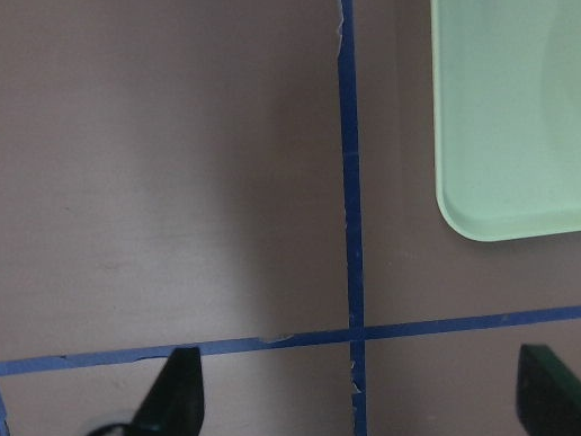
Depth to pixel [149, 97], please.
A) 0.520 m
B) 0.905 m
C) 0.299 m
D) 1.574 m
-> C) 0.299 m
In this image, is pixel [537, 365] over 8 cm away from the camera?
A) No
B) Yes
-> B) Yes
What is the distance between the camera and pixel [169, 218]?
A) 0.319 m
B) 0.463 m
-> A) 0.319 m
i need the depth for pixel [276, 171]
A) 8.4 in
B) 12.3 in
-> B) 12.3 in
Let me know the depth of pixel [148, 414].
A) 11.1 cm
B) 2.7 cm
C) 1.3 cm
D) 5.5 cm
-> A) 11.1 cm
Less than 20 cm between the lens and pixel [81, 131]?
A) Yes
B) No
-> B) No
